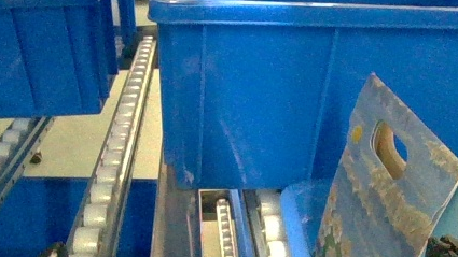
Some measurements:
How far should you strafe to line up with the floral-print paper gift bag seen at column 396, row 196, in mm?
It's 85 millimeters to the right.

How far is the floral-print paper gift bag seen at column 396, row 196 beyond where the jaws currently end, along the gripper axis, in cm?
Approximately 10.8 centimeters.

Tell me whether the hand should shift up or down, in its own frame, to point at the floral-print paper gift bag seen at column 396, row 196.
It's down in the gripper's frame.

